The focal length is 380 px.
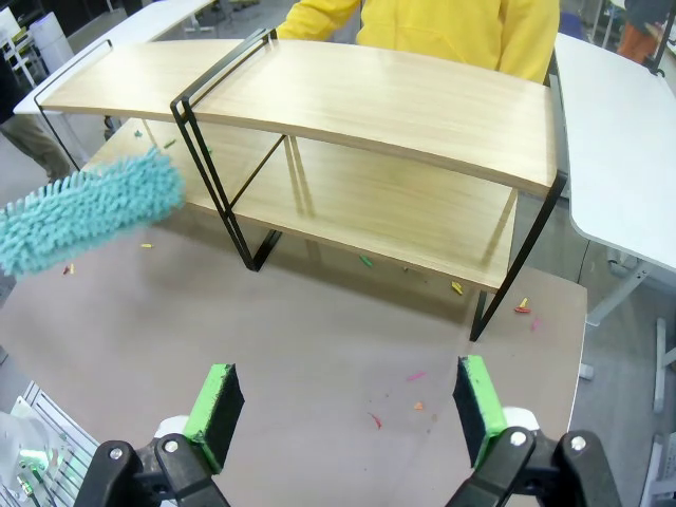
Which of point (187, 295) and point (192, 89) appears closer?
point (192, 89)

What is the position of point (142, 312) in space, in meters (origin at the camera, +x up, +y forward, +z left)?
(-0.096, 0.652, 0.371)

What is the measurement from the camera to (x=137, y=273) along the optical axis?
27.57 inches

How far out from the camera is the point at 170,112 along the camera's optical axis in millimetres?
410

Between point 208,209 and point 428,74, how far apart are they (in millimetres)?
375

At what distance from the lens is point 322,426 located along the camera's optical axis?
20.78 inches

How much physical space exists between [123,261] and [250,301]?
0.32 metres

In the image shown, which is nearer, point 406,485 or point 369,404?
point 406,485

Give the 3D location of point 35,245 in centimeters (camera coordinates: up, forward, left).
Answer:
(1.9, 36.8, 37.6)

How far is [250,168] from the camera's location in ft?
1.97

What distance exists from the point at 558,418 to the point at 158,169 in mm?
704

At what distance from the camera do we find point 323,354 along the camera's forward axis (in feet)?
1.94

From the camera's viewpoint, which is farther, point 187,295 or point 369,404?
point 187,295

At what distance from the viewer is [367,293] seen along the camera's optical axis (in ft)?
2.11

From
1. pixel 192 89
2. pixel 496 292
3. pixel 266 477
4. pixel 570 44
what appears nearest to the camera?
pixel 192 89

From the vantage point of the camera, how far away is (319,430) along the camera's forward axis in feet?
1.72

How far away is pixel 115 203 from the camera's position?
0.44m

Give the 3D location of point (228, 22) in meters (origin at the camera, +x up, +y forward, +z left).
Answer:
(2.618, 3.517, 1.210)

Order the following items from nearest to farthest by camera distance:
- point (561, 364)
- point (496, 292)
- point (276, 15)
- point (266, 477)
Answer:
1. point (496, 292)
2. point (266, 477)
3. point (561, 364)
4. point (276, 15)

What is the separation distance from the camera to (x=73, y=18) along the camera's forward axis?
3446mm

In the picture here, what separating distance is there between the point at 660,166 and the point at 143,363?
4.369 feet

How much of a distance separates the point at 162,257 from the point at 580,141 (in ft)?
3.42

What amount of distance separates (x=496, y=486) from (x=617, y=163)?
1034 millimetres
